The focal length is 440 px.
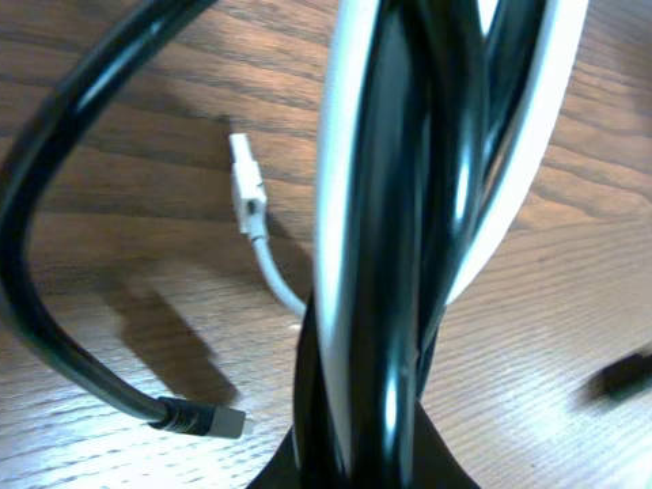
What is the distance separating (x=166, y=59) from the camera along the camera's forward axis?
0.12 meters

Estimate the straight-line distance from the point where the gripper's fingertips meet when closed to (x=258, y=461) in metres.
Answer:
0.06

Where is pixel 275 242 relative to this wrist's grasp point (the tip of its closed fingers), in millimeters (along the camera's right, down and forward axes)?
(-23, -34, 47)

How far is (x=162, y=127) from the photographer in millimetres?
123

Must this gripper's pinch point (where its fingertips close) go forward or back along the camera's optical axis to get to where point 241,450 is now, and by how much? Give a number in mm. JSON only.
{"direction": "forward", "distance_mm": 43}

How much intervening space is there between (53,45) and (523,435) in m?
0.24

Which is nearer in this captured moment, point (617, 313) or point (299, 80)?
point (299, 80)

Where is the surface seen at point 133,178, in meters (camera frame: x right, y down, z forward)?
(-0.050, -0.017, 0.120)

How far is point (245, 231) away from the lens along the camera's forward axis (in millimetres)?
133

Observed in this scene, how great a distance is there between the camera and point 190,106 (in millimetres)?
127

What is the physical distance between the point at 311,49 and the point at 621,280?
249mm

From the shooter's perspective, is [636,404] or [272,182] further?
[636,404]

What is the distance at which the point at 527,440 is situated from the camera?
21.9 cm

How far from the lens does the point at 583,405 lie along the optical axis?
0.25 metres

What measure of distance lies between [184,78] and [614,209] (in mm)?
261

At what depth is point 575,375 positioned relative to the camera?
9.55 inches

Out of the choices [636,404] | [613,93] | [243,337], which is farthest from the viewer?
[636,404]

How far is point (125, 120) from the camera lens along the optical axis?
4.68 inches

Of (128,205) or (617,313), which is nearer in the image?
(128,205)

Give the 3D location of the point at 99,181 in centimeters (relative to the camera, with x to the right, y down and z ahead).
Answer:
(-5.7, -1.6, 11.6)

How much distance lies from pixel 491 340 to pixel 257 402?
0.380ft

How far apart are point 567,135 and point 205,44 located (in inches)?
7.69

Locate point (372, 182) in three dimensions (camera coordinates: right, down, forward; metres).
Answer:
(0.006, -0.008, 0.056)

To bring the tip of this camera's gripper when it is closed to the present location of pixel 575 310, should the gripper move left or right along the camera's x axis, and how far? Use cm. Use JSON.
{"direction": "right", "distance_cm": 13.6}

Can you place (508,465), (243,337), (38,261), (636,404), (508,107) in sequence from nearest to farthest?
(508,107) → (38,261) → (243,337) → (508,465) → (636,404)

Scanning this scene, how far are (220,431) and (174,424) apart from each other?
1.4 centimetres

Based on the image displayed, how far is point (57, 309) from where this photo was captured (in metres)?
0.11
